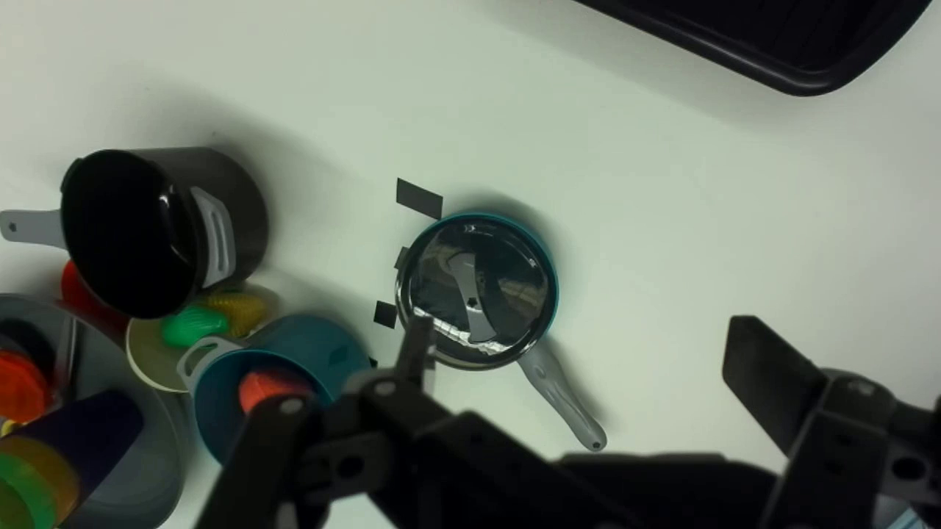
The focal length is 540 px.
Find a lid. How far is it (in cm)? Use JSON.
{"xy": [475, 281], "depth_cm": 37.0}
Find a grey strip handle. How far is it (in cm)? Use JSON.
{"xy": [27, 226], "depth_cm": 38.4}
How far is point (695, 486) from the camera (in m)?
0.089
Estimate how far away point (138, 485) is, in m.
0.511
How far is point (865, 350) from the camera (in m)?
0.377
